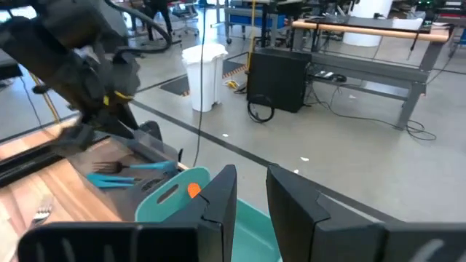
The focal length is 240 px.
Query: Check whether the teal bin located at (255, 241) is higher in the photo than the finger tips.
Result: No.
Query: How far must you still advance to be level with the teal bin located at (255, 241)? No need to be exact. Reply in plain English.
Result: That'd be 19 cm.
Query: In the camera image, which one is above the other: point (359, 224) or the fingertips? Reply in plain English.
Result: The fingertips appear above point (359, 224) in the camera image.
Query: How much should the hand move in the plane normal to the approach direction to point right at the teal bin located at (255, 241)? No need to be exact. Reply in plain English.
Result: Move 3 cm right and 24 cm down.
